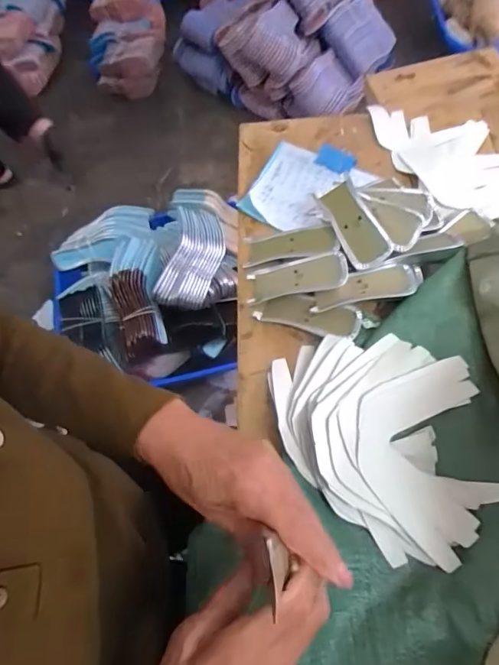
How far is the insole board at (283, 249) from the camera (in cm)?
53.5
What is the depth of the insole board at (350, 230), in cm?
50.9
